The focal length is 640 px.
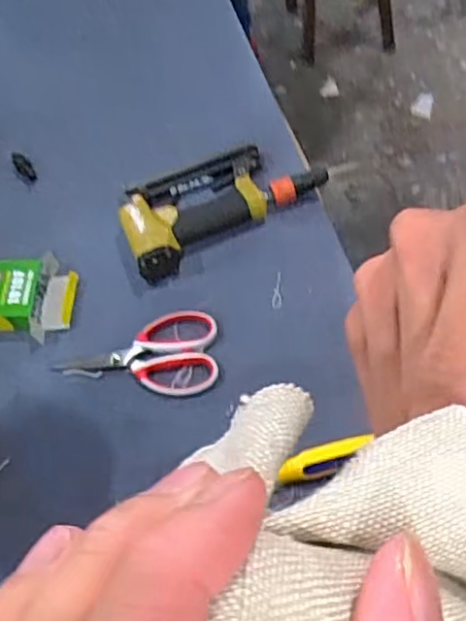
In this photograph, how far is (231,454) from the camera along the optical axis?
0.129 meters

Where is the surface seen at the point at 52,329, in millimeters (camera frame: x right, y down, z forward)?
(-207, 28, 797)

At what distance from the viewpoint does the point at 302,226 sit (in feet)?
2.681

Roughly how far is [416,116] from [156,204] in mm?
1289

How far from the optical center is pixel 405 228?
18.6cm

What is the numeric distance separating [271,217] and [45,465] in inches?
15.54

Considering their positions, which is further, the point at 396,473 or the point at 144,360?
the point at 144,360

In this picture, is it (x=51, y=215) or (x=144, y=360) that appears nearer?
(x=144, y=360)

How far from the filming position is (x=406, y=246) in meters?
0.184

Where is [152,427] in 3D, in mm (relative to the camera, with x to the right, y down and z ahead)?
(-87, 130, 710)

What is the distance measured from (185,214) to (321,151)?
1247 mm

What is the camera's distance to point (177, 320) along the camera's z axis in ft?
2.544

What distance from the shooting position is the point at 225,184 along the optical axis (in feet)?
2.809

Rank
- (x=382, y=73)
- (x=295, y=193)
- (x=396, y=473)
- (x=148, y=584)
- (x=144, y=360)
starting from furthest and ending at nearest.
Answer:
(x=382, y=73) > (x=295, y=193) > (x=144, y=360) > (x=396, y=473) > (x=148, y=584)

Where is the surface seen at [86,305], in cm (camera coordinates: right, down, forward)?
(-17.2, 0.0, 82.1)

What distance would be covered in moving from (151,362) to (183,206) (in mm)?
224

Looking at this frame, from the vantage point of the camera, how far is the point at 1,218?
3.026ft

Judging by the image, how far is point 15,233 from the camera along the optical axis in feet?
2.946

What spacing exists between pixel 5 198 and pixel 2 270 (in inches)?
6.64

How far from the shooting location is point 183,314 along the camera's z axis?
77.7 cm

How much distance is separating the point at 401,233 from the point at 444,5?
210.2 cm

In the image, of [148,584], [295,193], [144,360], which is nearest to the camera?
[148,584]

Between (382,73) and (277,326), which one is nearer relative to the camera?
(277,326)
